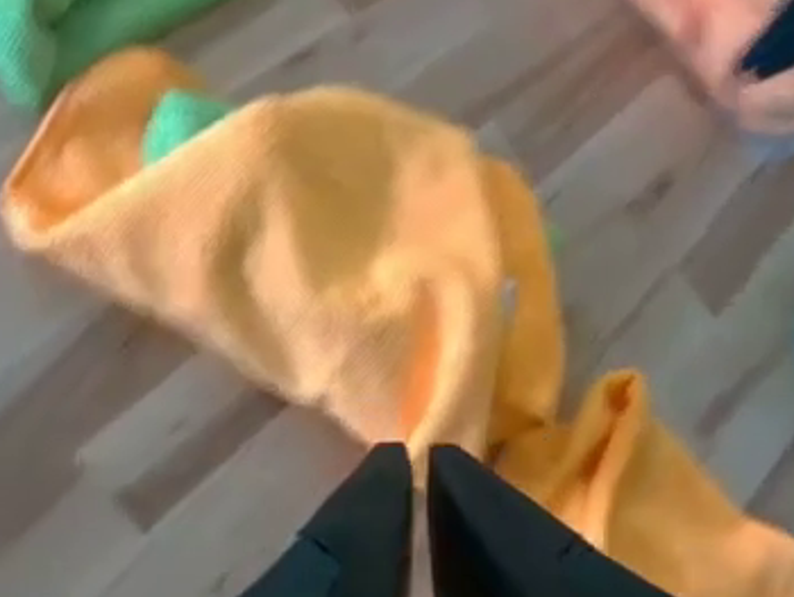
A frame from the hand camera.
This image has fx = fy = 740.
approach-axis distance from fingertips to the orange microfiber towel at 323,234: 20.0cm
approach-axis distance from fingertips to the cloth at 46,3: 22.7cm
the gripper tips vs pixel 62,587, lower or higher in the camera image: higher
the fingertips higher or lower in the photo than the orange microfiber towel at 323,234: lower
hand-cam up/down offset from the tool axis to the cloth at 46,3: 8.8cm up
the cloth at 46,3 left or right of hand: left
